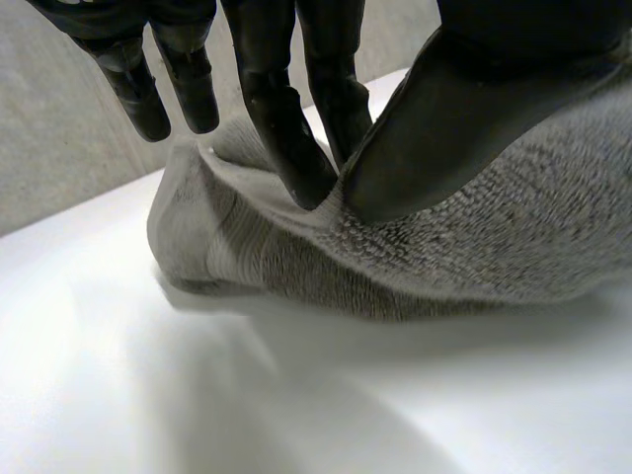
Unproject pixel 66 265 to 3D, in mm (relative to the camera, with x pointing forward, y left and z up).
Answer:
(418, 272, -27)

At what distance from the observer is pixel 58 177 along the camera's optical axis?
56.0 cm

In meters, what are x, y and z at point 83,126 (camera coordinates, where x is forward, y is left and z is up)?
(0.561, 0.341, 0.166)

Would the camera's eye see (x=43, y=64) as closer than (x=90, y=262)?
No

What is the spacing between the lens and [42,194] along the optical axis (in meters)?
0.554

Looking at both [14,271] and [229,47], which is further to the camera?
[229,47]

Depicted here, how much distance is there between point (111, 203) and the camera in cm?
55.3

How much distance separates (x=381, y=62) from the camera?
0.878 meters

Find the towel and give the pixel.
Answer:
(474, 248)

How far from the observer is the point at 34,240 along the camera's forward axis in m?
0.501

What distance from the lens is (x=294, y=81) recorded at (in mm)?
753

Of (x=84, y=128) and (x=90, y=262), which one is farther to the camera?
(x=84, y=128)

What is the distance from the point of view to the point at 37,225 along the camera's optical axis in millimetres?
549

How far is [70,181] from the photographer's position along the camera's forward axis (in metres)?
0.570

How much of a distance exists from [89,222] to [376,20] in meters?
0.705

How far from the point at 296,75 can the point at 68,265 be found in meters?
0.536

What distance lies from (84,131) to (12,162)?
100 millimetres

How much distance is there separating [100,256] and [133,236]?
40 millimetres
